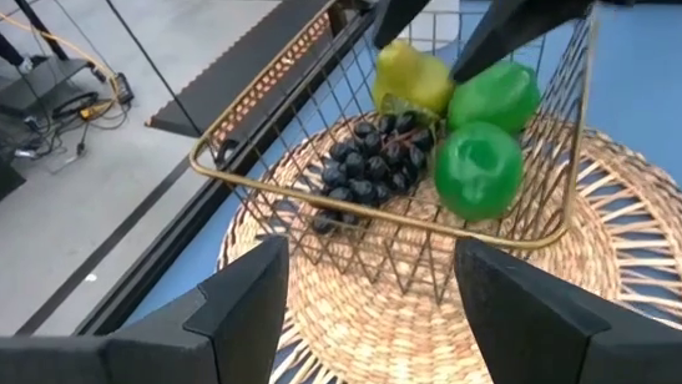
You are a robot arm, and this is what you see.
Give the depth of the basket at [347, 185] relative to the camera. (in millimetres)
328 mm
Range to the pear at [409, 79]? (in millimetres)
373 mm
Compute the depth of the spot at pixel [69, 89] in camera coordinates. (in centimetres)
255.7 cm
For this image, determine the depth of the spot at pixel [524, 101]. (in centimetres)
34.1 cm
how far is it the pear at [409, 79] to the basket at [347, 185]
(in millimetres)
123 mm
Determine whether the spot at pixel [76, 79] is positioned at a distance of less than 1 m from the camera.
no
